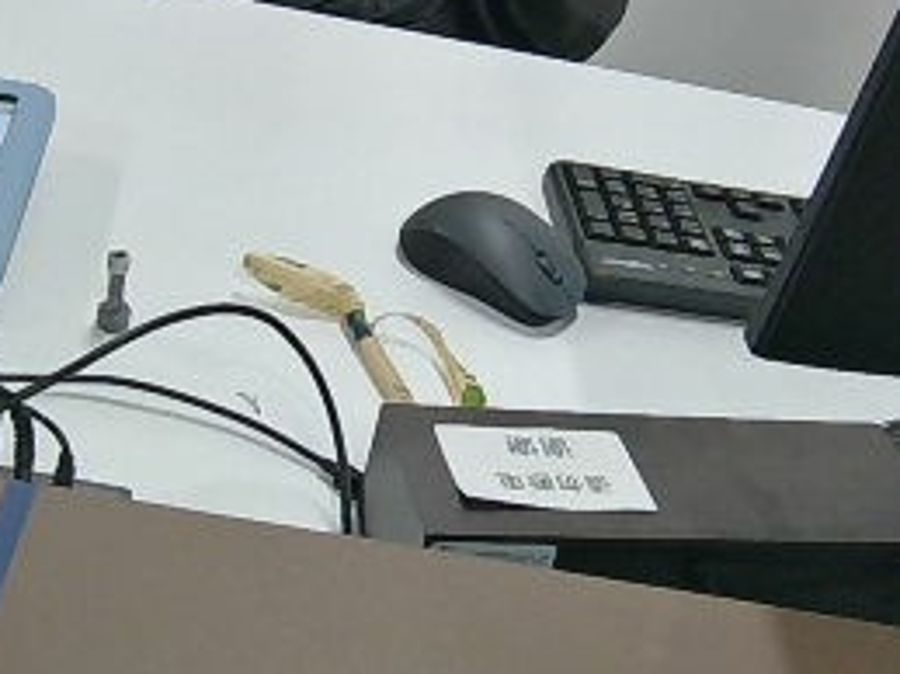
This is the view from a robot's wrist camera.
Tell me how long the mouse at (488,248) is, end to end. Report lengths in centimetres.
about 9.7 cm

